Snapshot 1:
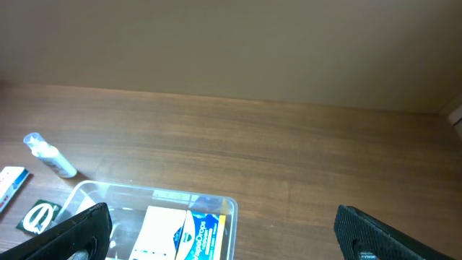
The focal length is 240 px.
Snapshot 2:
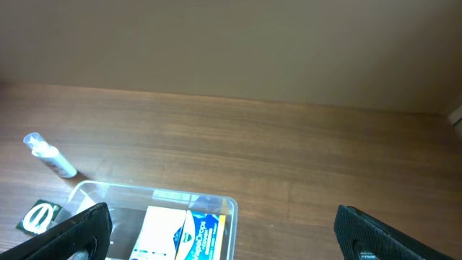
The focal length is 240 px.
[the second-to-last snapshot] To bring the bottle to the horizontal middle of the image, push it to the right.
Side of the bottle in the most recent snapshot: left.
